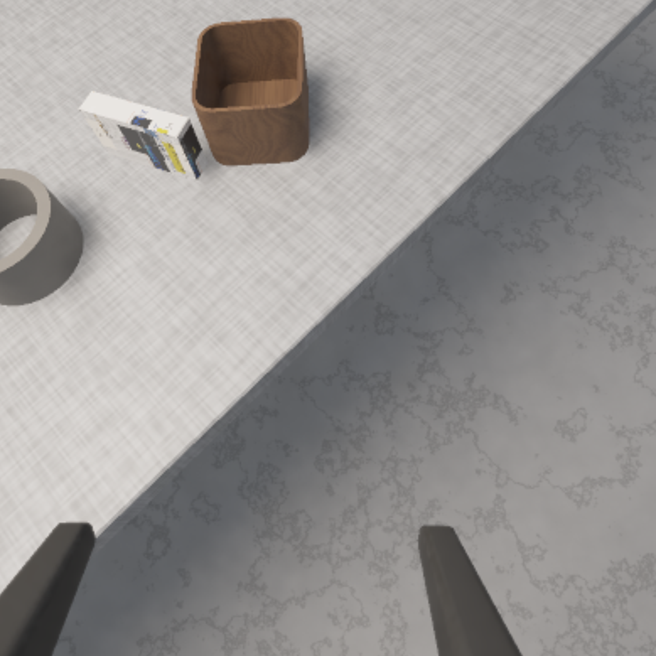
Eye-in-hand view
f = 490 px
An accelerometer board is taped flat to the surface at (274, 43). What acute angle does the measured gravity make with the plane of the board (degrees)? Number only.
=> 0
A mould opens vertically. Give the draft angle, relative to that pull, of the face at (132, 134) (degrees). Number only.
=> 0
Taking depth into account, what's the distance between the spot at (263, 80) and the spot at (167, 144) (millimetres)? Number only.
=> 127
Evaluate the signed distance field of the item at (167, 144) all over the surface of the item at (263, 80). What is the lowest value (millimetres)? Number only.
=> 7
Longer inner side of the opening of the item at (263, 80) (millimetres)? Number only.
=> 89
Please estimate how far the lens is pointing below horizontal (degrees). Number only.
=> 69
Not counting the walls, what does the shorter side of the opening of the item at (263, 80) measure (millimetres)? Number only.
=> 79
